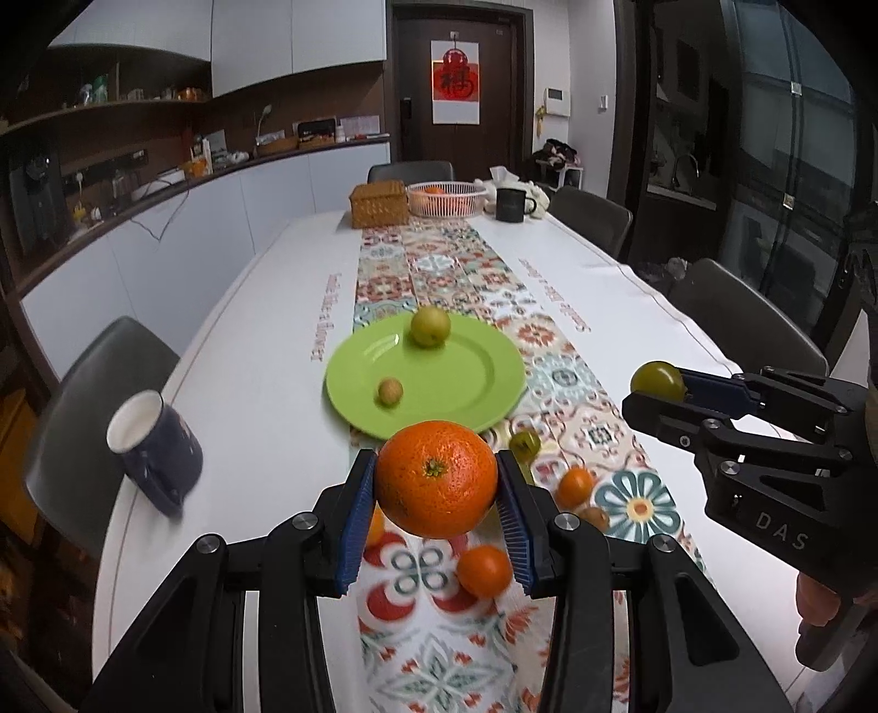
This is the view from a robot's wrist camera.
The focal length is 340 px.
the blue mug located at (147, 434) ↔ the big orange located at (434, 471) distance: 11 inches
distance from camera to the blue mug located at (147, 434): 8 inches
